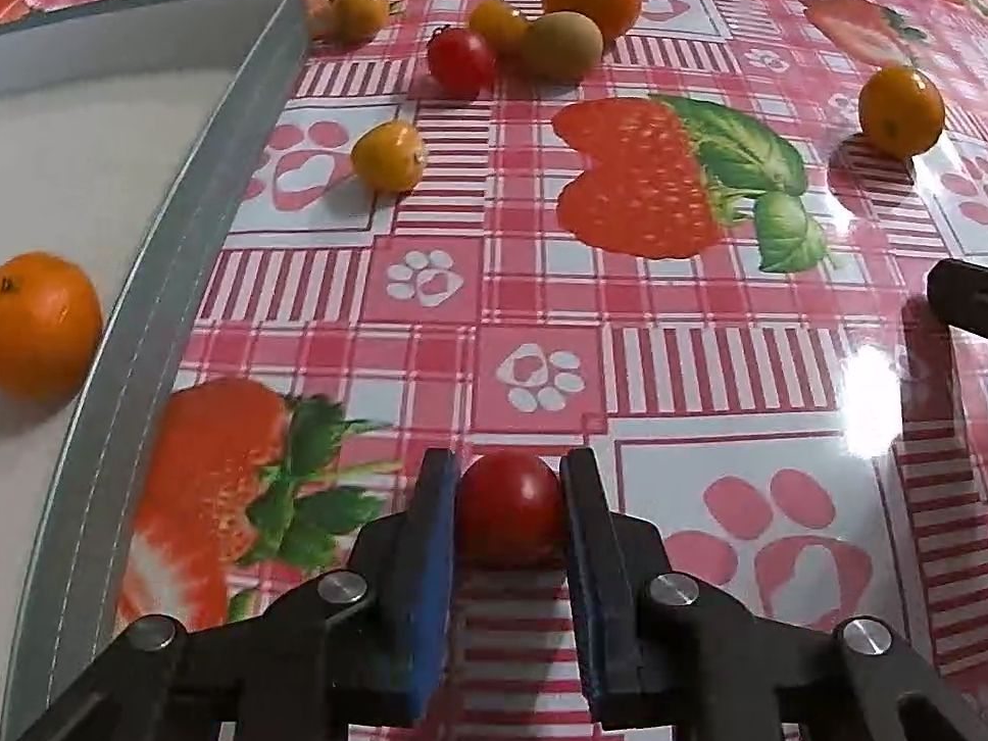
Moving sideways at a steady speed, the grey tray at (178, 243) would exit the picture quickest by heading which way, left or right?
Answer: left
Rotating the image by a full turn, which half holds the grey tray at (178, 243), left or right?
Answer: left
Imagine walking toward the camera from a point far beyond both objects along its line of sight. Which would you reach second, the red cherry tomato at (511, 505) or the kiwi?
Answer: the red cherry tomato
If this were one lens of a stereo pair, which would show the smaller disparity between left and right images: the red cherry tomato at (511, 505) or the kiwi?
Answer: the kiwi
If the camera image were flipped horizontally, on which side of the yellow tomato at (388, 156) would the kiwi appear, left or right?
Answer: left
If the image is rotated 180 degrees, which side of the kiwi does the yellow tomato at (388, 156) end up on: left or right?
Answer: right
